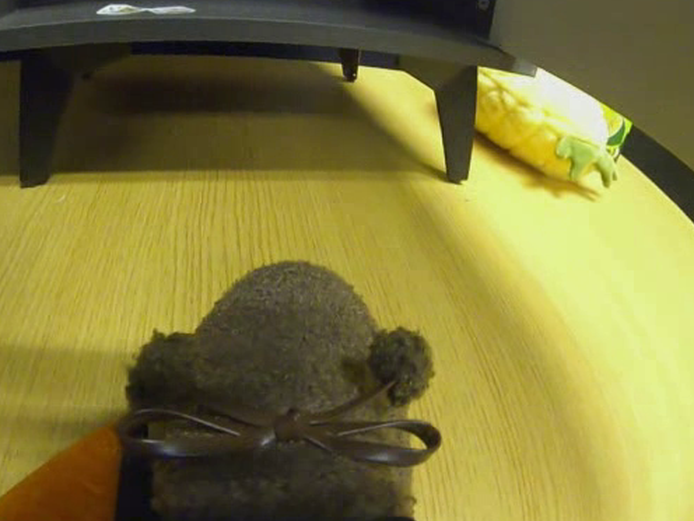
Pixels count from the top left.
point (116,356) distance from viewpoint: 17 centimetres.
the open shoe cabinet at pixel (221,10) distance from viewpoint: 23 centimetres.
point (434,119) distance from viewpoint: 49 centimetres.
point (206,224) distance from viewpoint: 26 centimetres.
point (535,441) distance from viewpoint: 19 centimetres.
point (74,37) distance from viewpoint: 18 centimetres.
